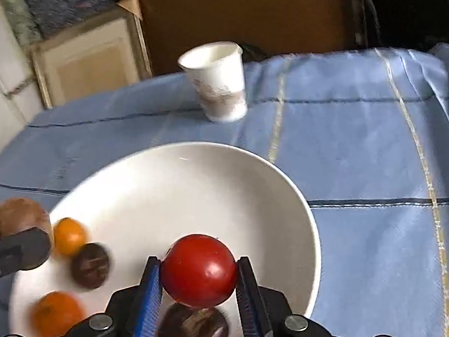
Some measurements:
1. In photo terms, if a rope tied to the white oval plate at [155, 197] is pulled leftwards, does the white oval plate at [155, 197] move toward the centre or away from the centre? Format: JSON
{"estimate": "away from the centre"}
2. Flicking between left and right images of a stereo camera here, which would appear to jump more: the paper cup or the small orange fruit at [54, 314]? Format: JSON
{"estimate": "the small orange fruit"}
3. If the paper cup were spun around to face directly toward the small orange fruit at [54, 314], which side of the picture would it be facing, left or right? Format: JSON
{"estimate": "left"}
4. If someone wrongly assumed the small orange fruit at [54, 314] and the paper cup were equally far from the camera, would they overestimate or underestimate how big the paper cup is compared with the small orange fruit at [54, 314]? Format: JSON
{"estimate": "underestimate"}
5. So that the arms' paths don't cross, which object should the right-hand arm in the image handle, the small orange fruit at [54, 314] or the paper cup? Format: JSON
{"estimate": "the paper cup"}
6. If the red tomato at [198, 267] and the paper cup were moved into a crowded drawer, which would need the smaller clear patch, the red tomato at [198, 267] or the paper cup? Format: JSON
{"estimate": "the red tomato"}
